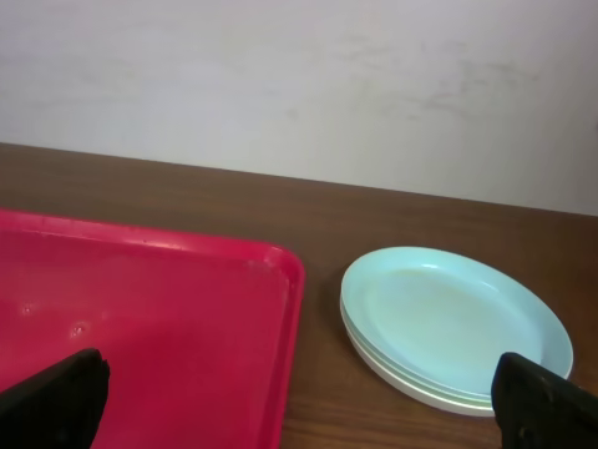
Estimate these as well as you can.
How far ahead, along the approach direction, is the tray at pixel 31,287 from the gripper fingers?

It's 22.8 centimeters.

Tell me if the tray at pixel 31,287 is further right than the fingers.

no

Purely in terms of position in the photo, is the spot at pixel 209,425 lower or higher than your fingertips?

The spot at pixel 209,425 is lower in the photo.

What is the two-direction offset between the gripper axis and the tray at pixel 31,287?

Go 23.9 centimeters to the left and 13.0 centimeters down.

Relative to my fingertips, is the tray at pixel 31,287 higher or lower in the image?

The tray at pixel 31,287 is higher in the image.

